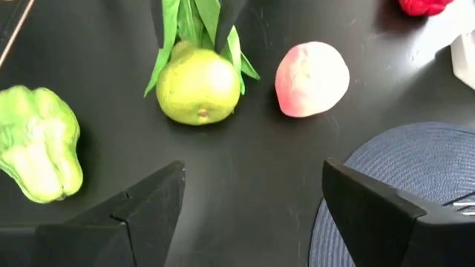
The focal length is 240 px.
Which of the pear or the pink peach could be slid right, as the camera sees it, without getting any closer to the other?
the pink peach
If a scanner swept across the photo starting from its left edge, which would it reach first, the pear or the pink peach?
the pear
